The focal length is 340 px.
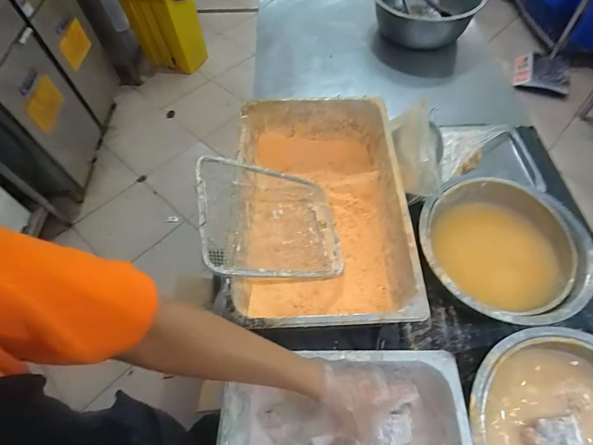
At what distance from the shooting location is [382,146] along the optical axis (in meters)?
0.739

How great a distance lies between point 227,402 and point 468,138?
809mm

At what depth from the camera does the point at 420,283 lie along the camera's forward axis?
21.31 inches

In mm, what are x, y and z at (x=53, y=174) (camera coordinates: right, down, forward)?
(-1020, -205, 1552)

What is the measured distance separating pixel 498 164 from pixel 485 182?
24.9cm

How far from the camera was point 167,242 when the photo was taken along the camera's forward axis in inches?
69.13

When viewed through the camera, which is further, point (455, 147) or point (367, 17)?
point (367, 17)

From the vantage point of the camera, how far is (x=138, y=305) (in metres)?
0.346

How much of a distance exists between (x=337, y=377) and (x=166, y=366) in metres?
0.200

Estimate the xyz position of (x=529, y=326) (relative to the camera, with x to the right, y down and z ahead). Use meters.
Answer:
(0.382, 0.169, 0.526)

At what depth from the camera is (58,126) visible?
1588 mm

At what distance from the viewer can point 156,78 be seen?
7.559 feet

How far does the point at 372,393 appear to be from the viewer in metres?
0.439

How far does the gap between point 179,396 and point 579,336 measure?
3.351 feet

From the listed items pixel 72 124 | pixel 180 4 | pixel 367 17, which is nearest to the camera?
pixel 367 17

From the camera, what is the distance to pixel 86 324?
0.304 m

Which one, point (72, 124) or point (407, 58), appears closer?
point (407, 58)

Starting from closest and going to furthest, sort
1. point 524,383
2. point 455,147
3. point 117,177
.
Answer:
point 524,383 → point 455,147 → point 117,177

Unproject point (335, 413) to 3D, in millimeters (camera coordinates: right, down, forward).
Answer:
(48, 231, 413)

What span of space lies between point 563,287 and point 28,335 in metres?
0.759

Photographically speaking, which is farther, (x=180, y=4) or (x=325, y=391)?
(x=180, y=4)

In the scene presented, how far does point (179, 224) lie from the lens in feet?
5.897

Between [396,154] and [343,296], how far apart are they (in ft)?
1.040
